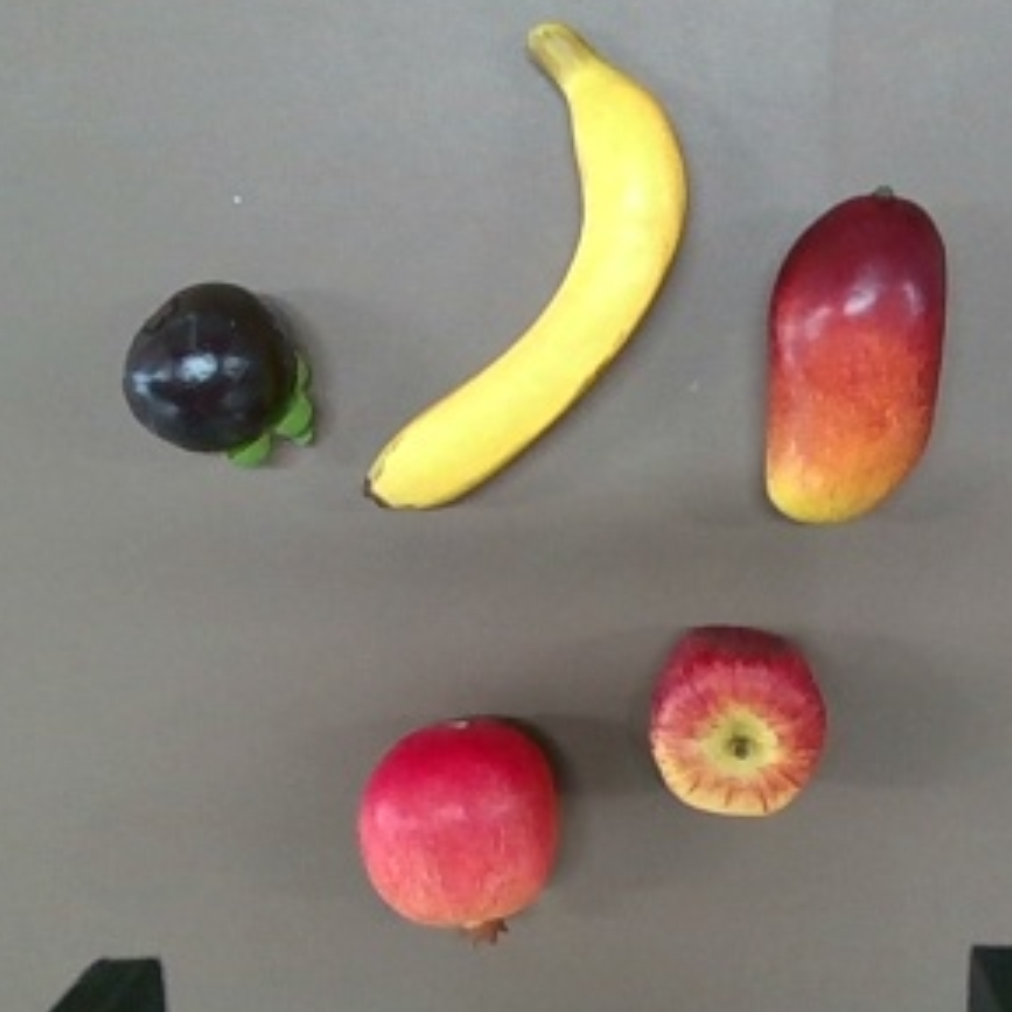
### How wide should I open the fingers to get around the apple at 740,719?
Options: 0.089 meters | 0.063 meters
0.063 meters

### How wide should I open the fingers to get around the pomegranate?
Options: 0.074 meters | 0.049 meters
0.074 meters

